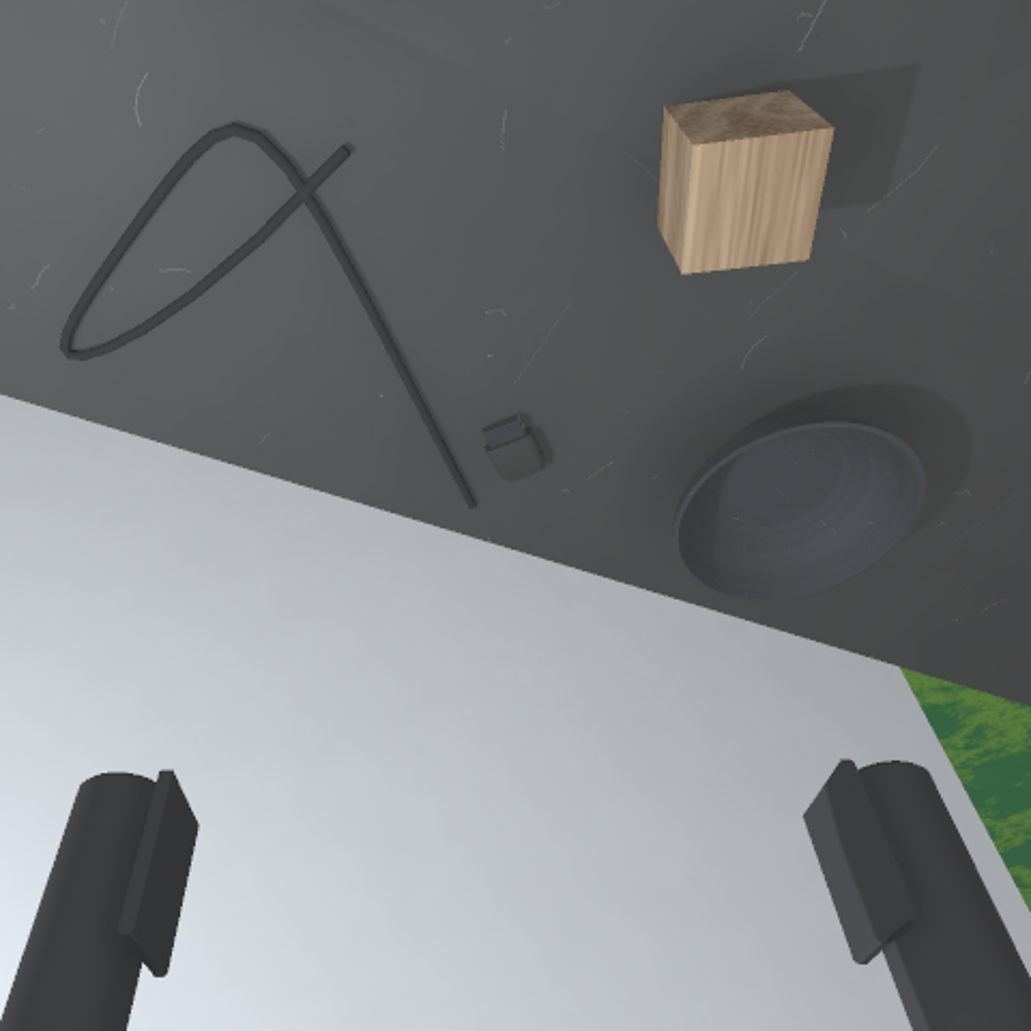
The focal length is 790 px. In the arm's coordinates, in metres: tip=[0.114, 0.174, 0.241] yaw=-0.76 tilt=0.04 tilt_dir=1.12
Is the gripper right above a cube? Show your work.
Cube: at (742, 181)
Where the gripper would land: (463, 159)
Error right in the image ~ 0.101 m
Error up in the image ~ 0.007 m (measured parallel to the ground, though from here the point appears below the landing spot)
Image right, in the arm's axes = (cos(yaw), sin(yaw)) = (cos(-0.76), sin(-0.76)) = (0.725, -0.689)
Image up, in the arm's axes = (-sin(yaw), cos(yaw)) = (0.689, 0.725)
Move = error right * image right + error up * image up = 0.101 * (0.725, -0.689) + 0.007 * (0.689, 0.725) = (0.078, -0.065) m
Goal = tip + move = (0.114, 0.174) + (0.078, -0.065) = (0.192, 0.109) m
Distance to move = sqrt(0.078**2 + (-0.065)**2) = 0.102 m
Lined up (within 0.02 m)? 0.102 >= 0.02, so no
